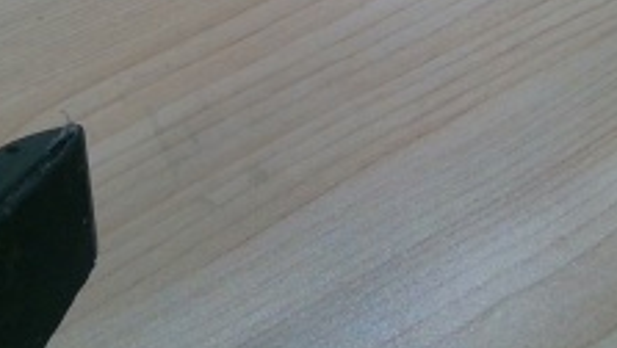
Q1. Depth difference? the spot at [477, 153] vs. the spot at [507, 335]. Use cm. Format: JSON
A1. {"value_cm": 2}

Q2. Which is the more faraway one, the spot at [410, 172] or the spot at [15, 183]? Format: JSON
A2. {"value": "spot at [410, 172]"}

Q3. What's the depth of the spot at [408, 335] in this frame (cm)? Format: JSON
A3. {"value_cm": 15}

Q4. Can you estimate how far the spot at [485, 200] is from the spot at [15, 183] (cm)? Format: JSON
A4. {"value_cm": 12}

Q5. Distance of the spot at [485, 200] from the lens (cm)? Format: JSON
A5. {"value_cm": 16}

Q6. Could you estimate how far the spot at [557, 128] is from the camera (cm)? Format: JSON
A6. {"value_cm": 17}

Q7. need distance the spot at [507, 335] to the spot at [408, 335]
Use cm. Format: JSON
A7. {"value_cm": 2}

